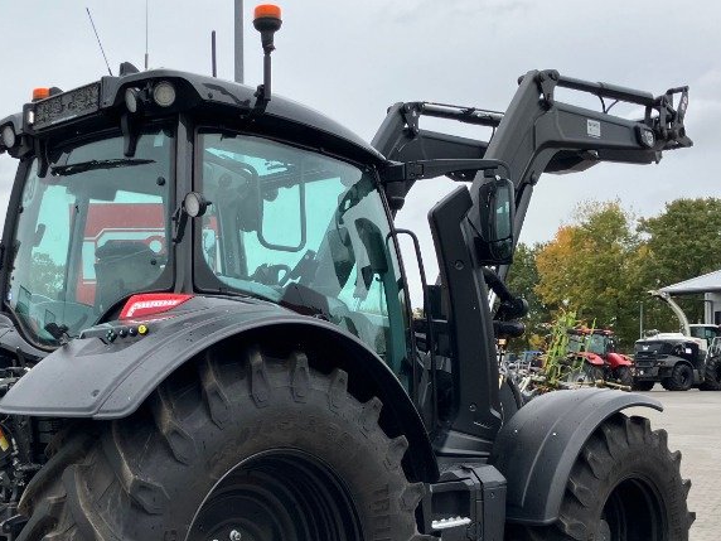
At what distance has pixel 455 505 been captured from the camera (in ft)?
14.1

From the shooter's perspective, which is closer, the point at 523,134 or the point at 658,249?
the point at 523,134

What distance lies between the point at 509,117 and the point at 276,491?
9.10ft

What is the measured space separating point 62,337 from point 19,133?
0.92 m

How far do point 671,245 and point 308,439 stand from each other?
192ft

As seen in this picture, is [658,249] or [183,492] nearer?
[183,492]

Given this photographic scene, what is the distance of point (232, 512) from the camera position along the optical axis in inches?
133

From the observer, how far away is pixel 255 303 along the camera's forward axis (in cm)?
352

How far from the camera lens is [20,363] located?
3902 millimetres

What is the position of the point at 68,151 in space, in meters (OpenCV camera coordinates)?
(-1.19, -0.48, 4.03)

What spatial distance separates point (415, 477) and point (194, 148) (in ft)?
5.20

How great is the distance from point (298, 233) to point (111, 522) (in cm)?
160

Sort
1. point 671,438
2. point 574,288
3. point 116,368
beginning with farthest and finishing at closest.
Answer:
1. point 574,288
2. point 671,438
3. point 116,368

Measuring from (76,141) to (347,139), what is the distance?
1.11m

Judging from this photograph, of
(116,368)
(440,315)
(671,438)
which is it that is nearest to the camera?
(116,368)

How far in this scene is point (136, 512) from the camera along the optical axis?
2795 millimetres

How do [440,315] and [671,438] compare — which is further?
[671,438]

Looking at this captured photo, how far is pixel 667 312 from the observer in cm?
5824

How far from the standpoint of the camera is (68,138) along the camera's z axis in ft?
13.2

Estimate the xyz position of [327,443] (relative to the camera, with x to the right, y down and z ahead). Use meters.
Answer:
(-0.11, 0.58, 3.35)

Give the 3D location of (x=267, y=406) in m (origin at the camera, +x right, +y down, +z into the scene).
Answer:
(-0.30, 0.44, 3.17)

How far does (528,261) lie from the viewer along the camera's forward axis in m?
70.6

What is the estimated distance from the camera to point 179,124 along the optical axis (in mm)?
3607
